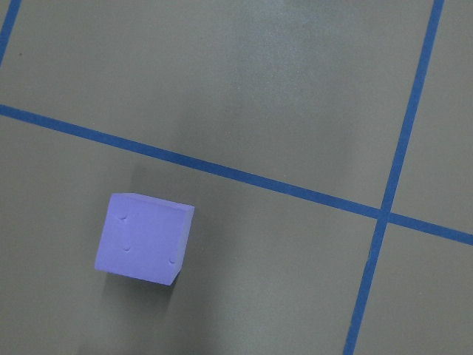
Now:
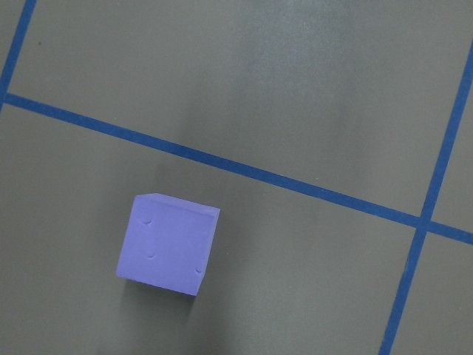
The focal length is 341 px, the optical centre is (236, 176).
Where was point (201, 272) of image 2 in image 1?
[175, 263]
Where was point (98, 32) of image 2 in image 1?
[76, 42]
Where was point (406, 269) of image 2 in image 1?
[369, 258]
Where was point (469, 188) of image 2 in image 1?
[424, 181]
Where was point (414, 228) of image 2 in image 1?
[376, 220]
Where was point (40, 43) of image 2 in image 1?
[21, 53]
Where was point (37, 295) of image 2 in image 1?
[20, 294]
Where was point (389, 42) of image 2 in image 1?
[347, 49]
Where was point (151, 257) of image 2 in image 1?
[127, 251]
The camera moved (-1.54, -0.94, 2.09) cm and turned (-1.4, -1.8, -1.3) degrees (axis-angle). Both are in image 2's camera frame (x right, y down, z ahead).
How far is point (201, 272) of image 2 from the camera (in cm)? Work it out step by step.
In image 1: (175, 263)
Lens distortion: small
Without the rotation = (175, 263) rotated by (1.4, 1.8, 1.3) degrees = (184, 252)
Disparity in y = 252 - 272 = -20 px
Pixels from centre = 252 - 176 = 76 px
Depth = (focal length * move down - pixels from centre * move ahead) / disparity = (341 * (-0.94) - 76 * 2.09) / (-20) = (-320.54 - 158.84) / (-20) = -479.38 / (-20) = 24.0 cm
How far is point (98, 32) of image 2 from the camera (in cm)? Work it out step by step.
In image 1: (76, 42)
Lens distortion: small
Without the rotation = (76, 42) rotated by (1.4, 1.8, 1.3) degrees = (91, 31)
Disparity in x = 91 - 98 = -7 px, too small to triangulate
Estimated depth ≈ 30.9 cm
